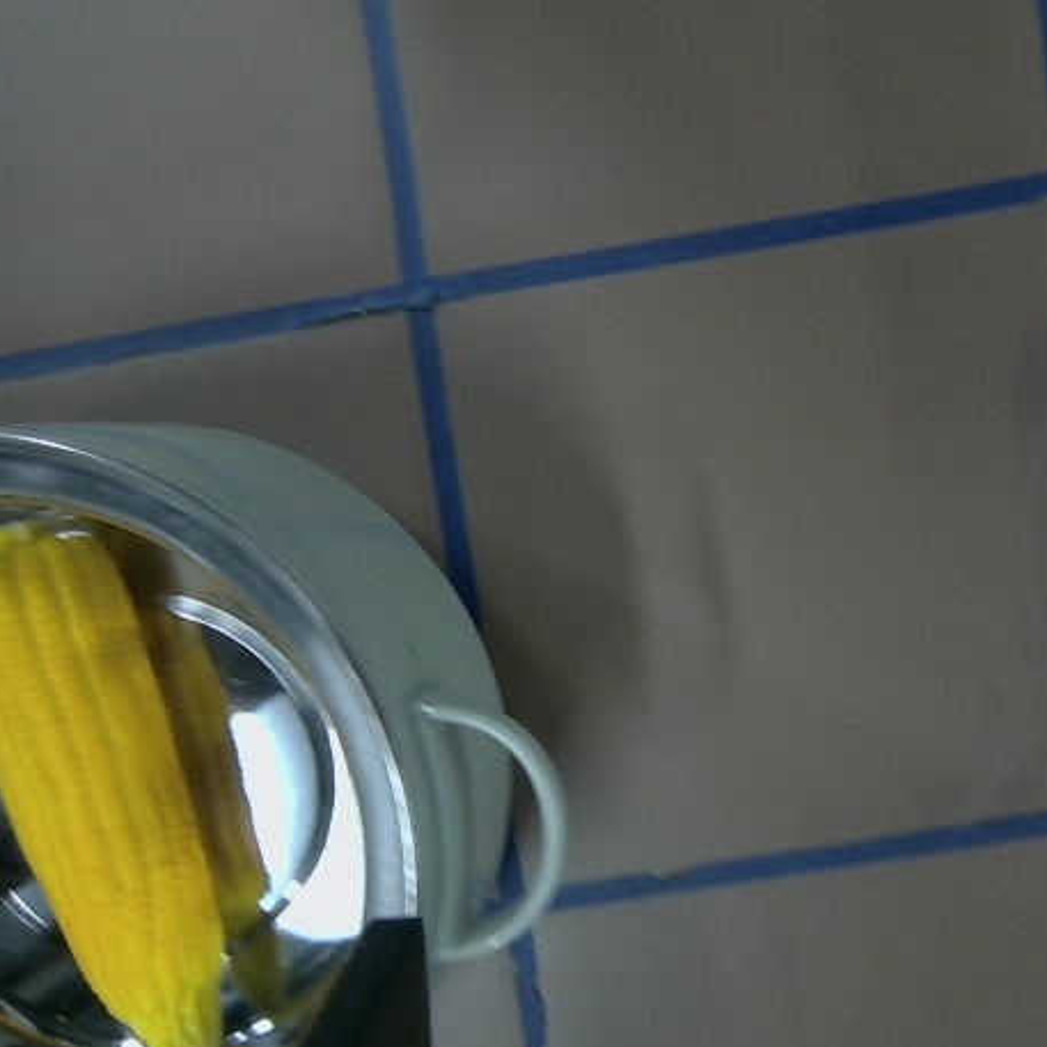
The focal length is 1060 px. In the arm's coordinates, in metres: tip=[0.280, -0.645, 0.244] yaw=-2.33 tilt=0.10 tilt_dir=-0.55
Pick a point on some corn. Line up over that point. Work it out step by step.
Corn: at (101, 750)
Spot straight below the gripper: (716, 700)
Offset right in the image ≈ -0.181 m
Offset up in the image ≈ 0.002 m
Image right, in the arm's axes = (cos(yaw), sin(yaw)) = (cos(-2.33), sin(-2.33)) = (-0.688, -0.725)
Image up, in the arm's axes = (-sin(yaw), cos(yaw)) = (0.725, -0.688)
Move = offset right × image right + offset up × image up = -0.181 × (-0.688, -0.725) + 0.002 × (0.725, -0.688) = (0.126, 0.130) m
New position = tip + move = (0.280, -0.645) + (0.126, 0.130) = (0.406, -0.515) m
Distance to move = √(0.126² + 0.130²) = 0.181 m
Lined up before moving (within 0.02 m)? 0.181 ≥ 0.02, so no
